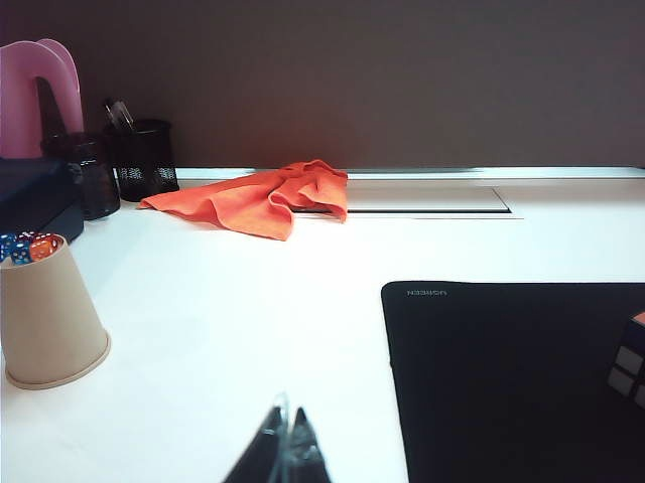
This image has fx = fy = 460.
The estimated depth of the surface at column 542, row 41 from the camera is 60.8 cm.
Seen from the camera, the surface at column 201, row 216 lies at a depth of 57.7 cm.
The surface at column 390, row 452 appears at a camera distance of 27.5 cm.
